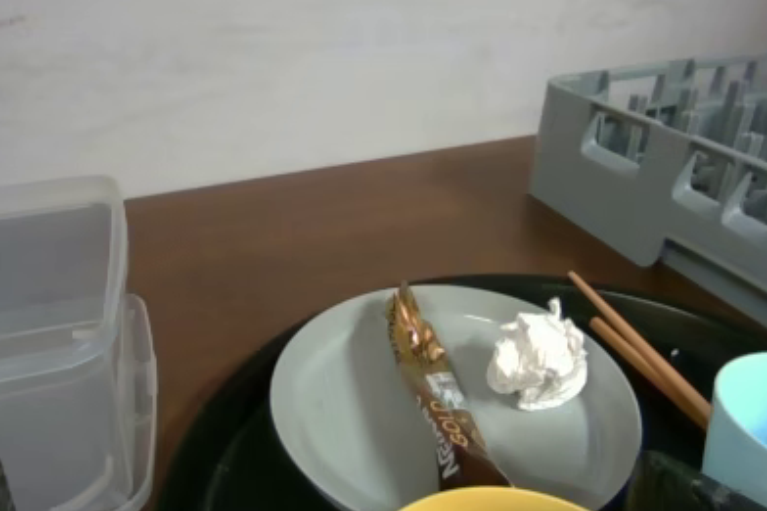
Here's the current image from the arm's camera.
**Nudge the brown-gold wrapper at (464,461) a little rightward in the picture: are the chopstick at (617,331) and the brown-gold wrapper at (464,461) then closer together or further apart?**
Closer together

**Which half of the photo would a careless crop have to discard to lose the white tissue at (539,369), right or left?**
Right

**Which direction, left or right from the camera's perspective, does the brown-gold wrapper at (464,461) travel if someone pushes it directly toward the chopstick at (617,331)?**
Right

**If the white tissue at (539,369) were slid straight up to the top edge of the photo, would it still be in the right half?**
Yes

